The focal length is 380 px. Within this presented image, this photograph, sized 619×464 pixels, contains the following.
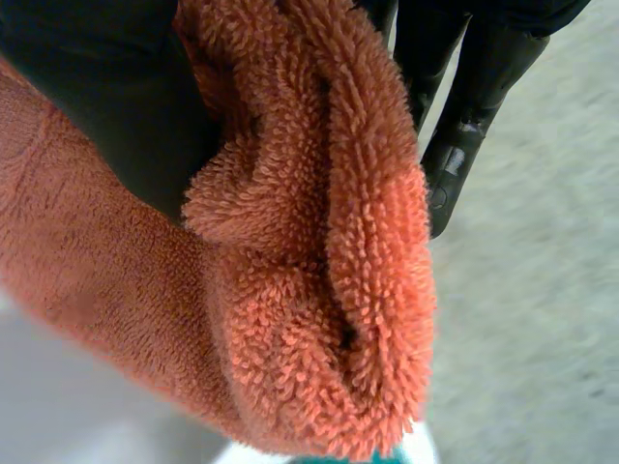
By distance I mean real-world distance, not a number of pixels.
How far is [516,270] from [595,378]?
15.0cm

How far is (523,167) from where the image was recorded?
46.4 centimetres

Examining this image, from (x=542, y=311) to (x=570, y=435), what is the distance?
15.2cm

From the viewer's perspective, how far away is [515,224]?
1.543 ft

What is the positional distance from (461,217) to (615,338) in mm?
219

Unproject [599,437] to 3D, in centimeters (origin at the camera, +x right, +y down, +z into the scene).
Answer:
(34.5, 24.6, 44.6)

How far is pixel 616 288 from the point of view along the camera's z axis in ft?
1.426

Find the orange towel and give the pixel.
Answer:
[291,272]

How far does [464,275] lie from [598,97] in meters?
0.257

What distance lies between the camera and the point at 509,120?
468 millimetres

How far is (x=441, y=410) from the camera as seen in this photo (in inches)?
20.08

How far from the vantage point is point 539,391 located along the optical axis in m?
0.467

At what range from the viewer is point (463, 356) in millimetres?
498

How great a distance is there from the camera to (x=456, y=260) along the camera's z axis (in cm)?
49.7

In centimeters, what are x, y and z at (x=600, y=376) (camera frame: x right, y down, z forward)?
(34.5, 17.4, 44.3)
